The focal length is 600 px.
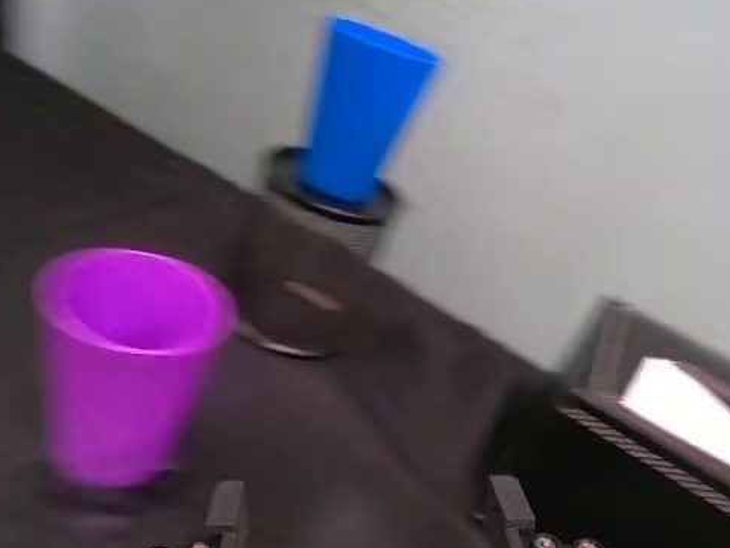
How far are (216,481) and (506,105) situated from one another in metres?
0.55

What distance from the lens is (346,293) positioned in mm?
346

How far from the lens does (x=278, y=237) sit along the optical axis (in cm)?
32.4

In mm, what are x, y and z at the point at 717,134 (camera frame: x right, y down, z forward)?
(340, -135, 605)

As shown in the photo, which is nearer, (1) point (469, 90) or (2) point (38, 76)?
(2) point (38, 76)

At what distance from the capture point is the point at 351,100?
0.30 metres

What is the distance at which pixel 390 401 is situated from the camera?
1.160 feet

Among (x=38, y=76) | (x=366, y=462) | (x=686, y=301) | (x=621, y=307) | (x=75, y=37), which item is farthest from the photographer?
(x=75, y=37)

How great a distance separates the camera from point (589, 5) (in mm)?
621

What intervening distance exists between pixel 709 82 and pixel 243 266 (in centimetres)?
50.1

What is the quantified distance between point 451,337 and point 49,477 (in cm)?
28.4

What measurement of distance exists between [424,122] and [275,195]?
446 millimetres

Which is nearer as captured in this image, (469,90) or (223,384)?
(223,384)

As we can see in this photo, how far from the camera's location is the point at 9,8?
85.6cm

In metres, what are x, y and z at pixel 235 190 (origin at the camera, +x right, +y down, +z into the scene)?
(-0.110, -0.071, 0.506)

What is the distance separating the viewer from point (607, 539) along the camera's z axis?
26.7 centimetres

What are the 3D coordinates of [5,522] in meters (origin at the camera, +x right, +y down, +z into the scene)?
(-0.134, 0.093, 0.209)

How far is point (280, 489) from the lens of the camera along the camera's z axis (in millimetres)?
271

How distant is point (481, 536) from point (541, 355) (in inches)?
19.14

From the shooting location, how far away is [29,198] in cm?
39.2

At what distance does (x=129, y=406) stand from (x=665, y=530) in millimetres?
223

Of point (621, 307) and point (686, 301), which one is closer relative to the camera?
point (621, 307)

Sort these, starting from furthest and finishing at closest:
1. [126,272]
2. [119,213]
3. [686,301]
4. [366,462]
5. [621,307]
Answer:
1. [686,301]
2. [119,213]
3. [621,307]
4. [366,462]
5. [126,272]
